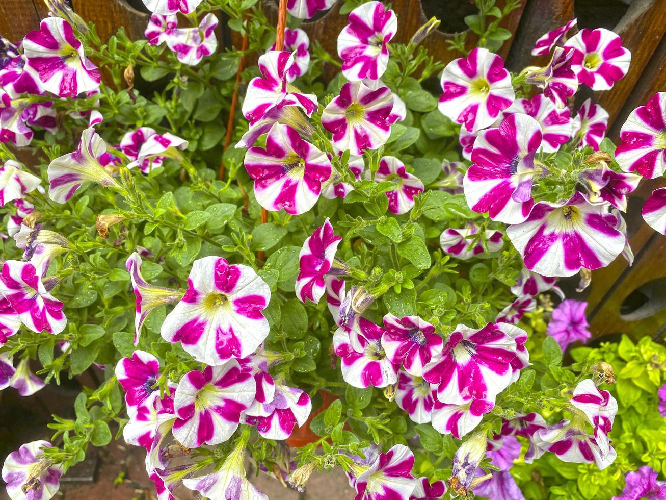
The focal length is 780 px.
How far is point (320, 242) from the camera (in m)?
0.51
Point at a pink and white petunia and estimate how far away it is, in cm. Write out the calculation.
Position in the image: (567, 237)
Endpoints: (511, 241), (623, 234)
Span in the image = √((623 - 511)² + (241 - 234)²) = 112 px
Real span ≈ 7.1 cm
Distance = focal length · real span / span in the image = 780 · 7.1 / 112 = 49.4 cm
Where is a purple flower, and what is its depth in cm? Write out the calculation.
Position in the image: (568, 323)
Endpoints: (562, 349), (575, 300)
Span in the image = √((575 - 562)² + (349 - 300)²) = 51 px
Real span ≈ 5.0 cm
Distance = focal length · real span / span in the image = 780 · 5.0 / 51 = 76.5 cm
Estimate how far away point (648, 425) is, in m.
0.74
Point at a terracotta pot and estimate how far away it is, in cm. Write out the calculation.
Position in the image: (305, 429)
Endpoints: (293, 447), (331, 394)
Span in the image = √((331 - 293)² + (447 - 394)²) = 65 px
Real span ≈ 6.0 cm
Distance = focal length · real span / span in the image = 780 · 6.0 / 65 = 72.0 cm
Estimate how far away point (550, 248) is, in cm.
49.3
